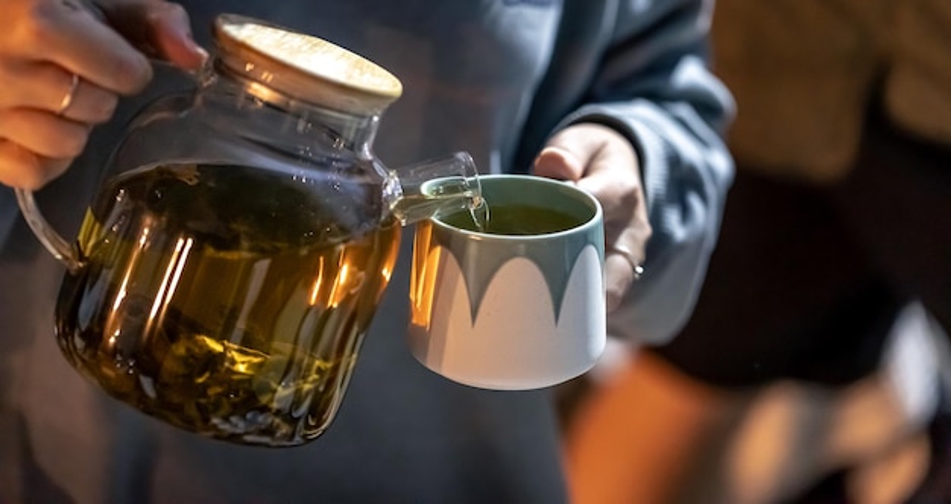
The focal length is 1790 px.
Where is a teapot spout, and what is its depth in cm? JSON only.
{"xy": [435, 189], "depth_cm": 81.4}
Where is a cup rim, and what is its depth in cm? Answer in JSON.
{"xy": [540, 236], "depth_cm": 80.2}
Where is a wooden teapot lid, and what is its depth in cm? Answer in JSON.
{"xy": [303, 67], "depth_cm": 74.6}
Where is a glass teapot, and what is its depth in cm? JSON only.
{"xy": [245, 242], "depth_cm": 78.9}
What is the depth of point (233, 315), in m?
0.792
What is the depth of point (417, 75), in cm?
98.0
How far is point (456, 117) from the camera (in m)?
1.000
